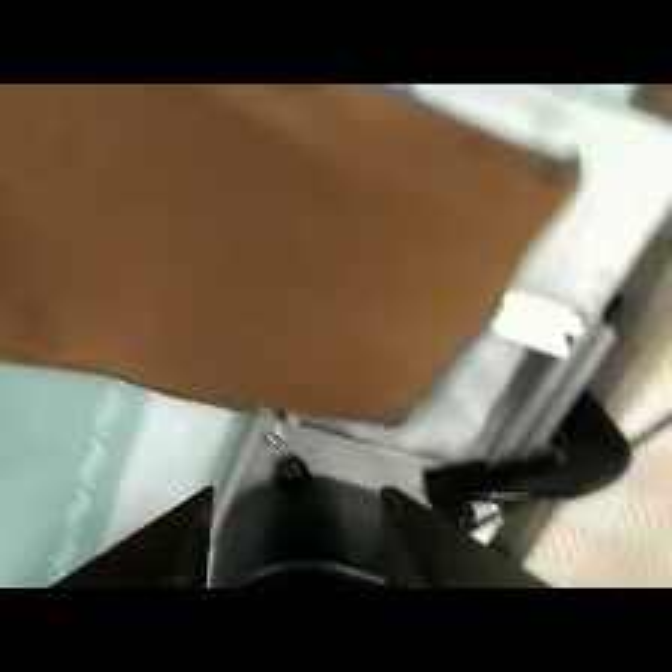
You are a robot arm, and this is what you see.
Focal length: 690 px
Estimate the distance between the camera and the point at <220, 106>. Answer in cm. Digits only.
31.2

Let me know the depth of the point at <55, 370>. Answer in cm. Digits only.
38.4

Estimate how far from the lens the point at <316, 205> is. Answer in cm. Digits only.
33.4

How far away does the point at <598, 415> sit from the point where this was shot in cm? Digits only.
41.1

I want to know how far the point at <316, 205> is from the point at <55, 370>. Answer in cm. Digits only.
17.2

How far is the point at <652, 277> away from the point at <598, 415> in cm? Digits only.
8.5

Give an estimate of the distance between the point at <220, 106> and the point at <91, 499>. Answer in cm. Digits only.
24.3

